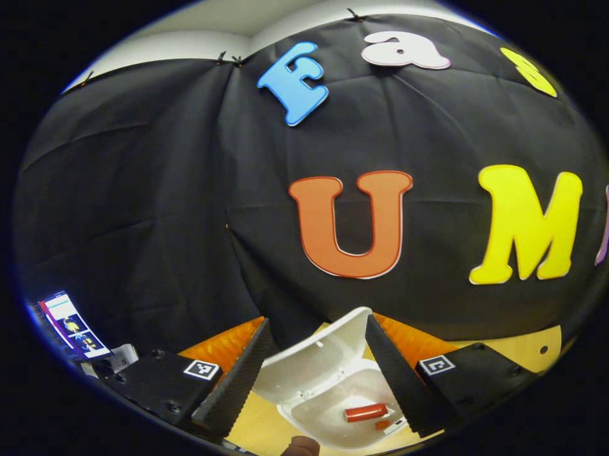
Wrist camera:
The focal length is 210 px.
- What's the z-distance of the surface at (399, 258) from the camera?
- Approximately 15.9 in
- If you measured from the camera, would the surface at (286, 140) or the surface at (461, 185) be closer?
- The surface at (461, 185)
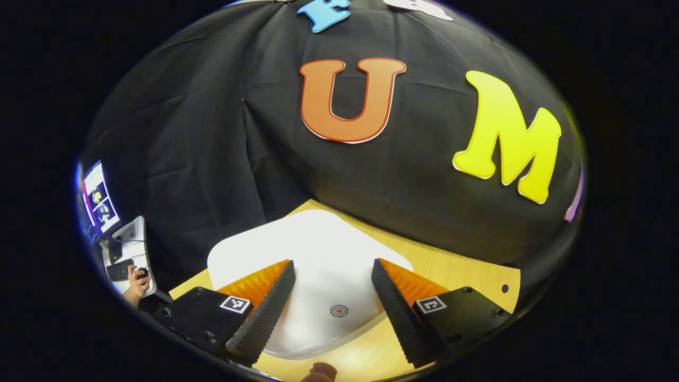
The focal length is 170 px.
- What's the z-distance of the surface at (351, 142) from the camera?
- Approximately 16.1 in
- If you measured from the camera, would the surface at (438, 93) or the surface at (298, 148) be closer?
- The surface at (438, 93)
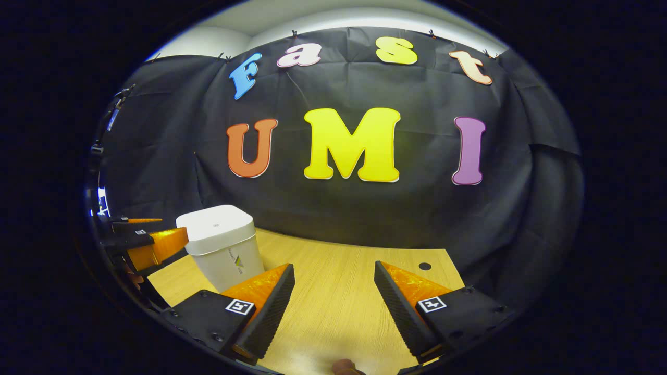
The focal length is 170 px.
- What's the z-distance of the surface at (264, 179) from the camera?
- Approximately 27.9 in
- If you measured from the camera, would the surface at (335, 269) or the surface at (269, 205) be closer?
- The surface at (335, 269)
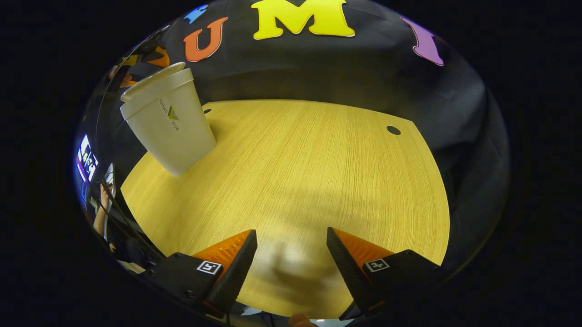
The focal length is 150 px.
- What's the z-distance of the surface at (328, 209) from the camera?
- Approximately 9.8 in
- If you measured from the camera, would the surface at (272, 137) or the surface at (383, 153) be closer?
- The surface at (383, 153)
